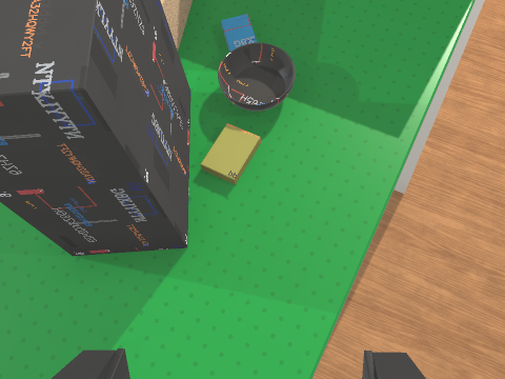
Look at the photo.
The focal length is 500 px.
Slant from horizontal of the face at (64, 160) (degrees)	90
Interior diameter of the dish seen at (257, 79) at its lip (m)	0.080
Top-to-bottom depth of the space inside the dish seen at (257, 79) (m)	0.025
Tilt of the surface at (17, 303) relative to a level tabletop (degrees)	0
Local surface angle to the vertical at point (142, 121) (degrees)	0
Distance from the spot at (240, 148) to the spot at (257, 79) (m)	0.094
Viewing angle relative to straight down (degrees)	26
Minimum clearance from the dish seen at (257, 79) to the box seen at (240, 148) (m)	0.020
